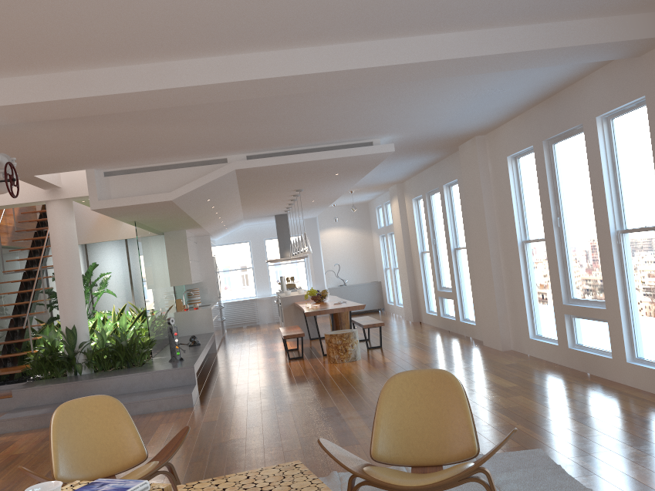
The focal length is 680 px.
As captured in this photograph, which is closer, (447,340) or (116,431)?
(116,431)

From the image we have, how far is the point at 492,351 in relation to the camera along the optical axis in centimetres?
864

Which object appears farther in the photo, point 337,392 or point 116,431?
point 337,392

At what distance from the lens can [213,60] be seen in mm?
4442

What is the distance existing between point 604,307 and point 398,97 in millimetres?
2676

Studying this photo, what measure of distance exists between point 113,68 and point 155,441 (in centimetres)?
327

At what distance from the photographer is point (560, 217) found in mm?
7009

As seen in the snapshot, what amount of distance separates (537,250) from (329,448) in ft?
16.7

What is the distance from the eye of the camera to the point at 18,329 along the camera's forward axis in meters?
9.29

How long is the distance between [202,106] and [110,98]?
986mm

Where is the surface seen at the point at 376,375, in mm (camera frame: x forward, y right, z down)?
(7923, 563, 1513)

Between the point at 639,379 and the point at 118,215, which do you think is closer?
the point at 639,379

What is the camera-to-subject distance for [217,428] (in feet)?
20.3

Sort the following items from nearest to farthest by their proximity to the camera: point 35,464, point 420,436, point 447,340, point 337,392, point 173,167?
point 420,436
point 35,464
point 337,392
point 173,167
point 447,340

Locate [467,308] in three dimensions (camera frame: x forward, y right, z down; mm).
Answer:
(10477, 2124, 965)

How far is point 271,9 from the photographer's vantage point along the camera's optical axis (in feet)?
12.4

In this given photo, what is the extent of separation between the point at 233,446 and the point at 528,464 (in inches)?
93.4

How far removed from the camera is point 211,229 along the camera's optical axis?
1338cm

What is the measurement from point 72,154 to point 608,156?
16.0 ft

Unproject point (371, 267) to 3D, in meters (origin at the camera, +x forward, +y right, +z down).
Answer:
(17.19, 1.10, 0.54)

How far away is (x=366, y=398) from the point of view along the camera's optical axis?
22.1 feet

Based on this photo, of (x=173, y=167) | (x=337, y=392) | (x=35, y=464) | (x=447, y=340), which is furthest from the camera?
(x=447, y=340)

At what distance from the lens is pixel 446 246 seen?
11.2m
